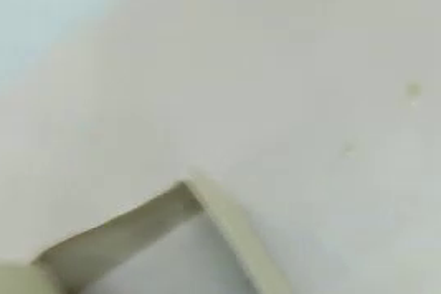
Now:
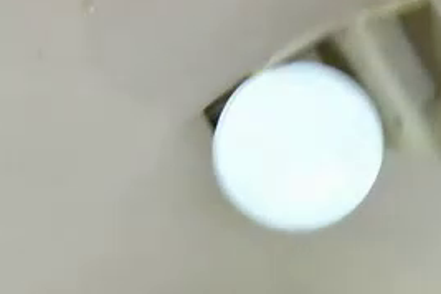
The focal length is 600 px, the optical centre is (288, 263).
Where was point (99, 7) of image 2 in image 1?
[430, 98]
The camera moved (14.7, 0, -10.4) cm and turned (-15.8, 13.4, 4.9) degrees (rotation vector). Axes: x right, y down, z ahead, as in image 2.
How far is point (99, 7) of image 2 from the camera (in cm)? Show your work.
Same point in image 1: (430, 98)
Lens distortion: too large to triangulate
Depth by eye ≈ 43.8 cm
